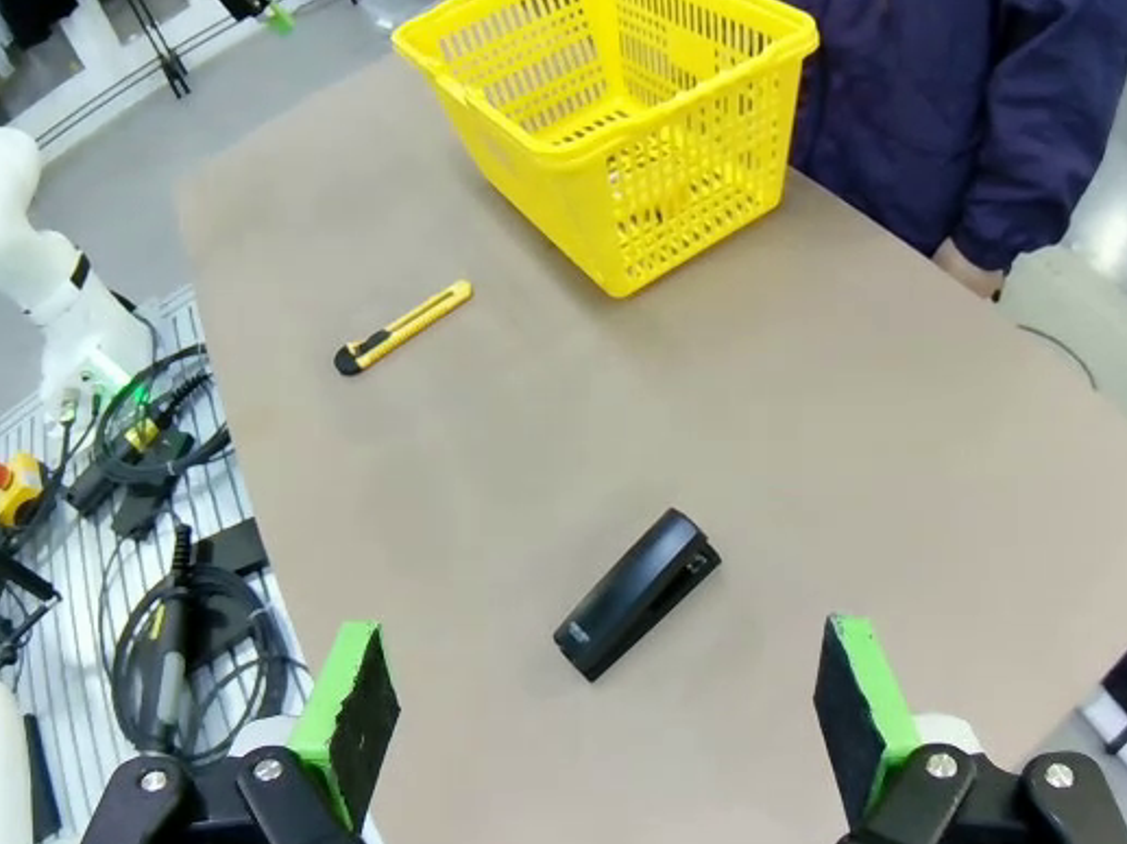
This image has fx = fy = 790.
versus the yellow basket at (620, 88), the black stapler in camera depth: closer
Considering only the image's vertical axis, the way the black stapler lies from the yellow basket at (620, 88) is down.
